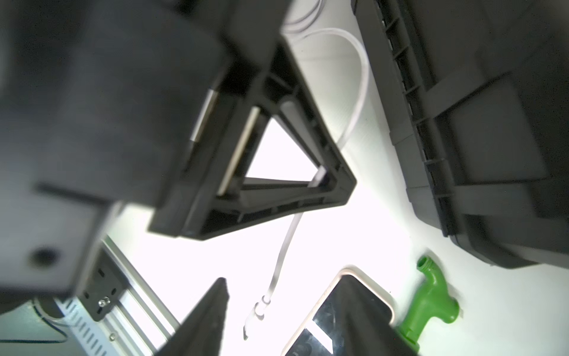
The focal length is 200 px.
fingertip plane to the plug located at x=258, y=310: 10.4 cm
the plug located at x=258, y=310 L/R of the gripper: left
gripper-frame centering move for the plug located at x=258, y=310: 3.4 cm to the left, 18.8 cm down
